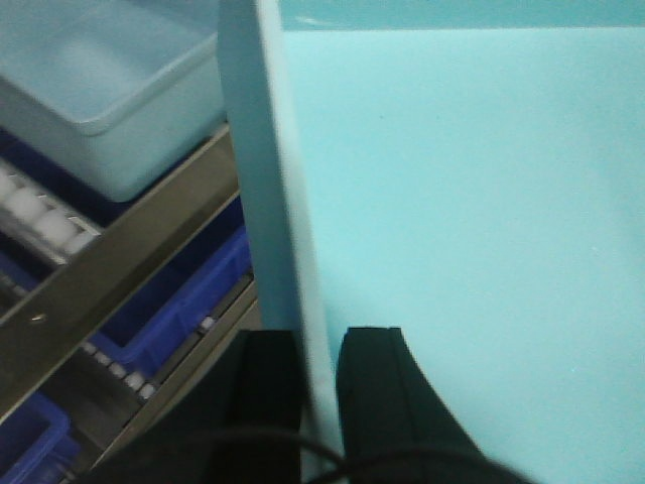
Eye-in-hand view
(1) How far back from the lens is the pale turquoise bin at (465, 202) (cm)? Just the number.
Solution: 20
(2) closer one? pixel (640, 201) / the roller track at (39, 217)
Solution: pixel (640, 201)
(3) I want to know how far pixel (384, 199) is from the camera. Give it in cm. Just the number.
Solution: 19
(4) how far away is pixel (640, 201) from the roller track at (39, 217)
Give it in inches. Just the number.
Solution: 18
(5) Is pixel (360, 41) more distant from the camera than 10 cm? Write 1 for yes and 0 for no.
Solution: 1
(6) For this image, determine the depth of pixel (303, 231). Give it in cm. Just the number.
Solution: 11
